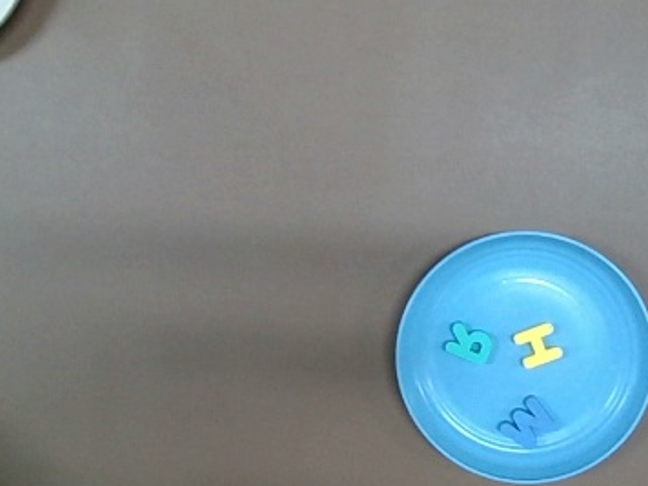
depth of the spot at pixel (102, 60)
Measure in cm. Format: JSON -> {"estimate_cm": 60.2}
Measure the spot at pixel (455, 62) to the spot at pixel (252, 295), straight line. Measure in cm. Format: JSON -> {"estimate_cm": 24.8}
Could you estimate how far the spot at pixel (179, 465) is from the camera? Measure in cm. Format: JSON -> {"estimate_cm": 61.6}
